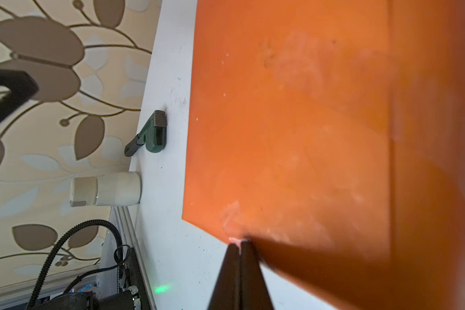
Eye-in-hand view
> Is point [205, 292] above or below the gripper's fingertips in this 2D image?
Below.
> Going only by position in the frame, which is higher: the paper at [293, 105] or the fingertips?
The paper at [293, 105].
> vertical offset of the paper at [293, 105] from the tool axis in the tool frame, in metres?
Up 0.057 m.
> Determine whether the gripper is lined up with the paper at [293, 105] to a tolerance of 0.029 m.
No.
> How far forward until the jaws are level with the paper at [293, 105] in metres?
0.015 m.
